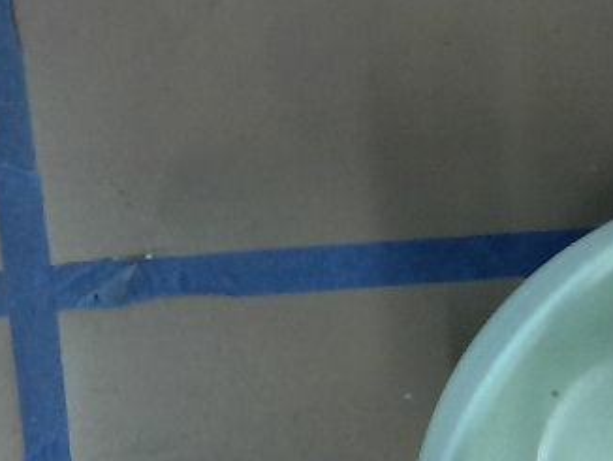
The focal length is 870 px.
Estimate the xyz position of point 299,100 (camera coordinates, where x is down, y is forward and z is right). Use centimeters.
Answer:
(-2.7, 18.3, -0.1)

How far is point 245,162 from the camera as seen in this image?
18.5cm

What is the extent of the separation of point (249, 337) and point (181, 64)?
2.35 inches

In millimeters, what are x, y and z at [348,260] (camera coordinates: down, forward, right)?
(7, 189, 9)

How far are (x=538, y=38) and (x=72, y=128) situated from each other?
9.9 cm

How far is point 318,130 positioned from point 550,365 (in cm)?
6.7

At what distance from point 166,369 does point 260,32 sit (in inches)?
2.94

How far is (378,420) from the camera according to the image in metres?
0.194

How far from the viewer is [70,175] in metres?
0.185

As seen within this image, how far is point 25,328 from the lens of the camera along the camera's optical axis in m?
0.189

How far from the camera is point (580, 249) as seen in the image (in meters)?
0.158

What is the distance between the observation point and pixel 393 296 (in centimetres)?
19.0

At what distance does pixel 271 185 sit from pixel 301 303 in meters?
0.027

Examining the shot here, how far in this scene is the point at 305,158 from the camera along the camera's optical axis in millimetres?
185

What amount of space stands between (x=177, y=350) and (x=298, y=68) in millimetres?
66

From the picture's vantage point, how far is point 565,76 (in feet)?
0.604

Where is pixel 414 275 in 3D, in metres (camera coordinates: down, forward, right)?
(0.010, 0.190, 0.024)

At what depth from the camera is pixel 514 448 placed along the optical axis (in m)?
0.175
